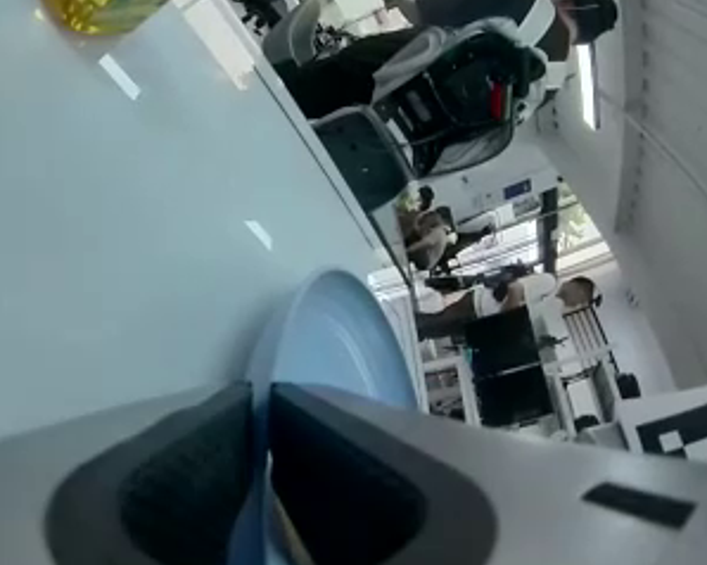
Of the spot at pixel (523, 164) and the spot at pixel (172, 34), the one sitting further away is the spot at pixel (523, 164).
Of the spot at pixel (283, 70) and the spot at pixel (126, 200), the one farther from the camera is the spot at pixel (283, 70).
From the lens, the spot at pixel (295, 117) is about 0.345 meters away.
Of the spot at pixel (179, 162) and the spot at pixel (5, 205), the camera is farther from the spot at pixel (179, 162).
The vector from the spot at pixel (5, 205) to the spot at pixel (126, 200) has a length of 0.049 meters.
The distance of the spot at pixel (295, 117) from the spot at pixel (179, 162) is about 0.228 meters.
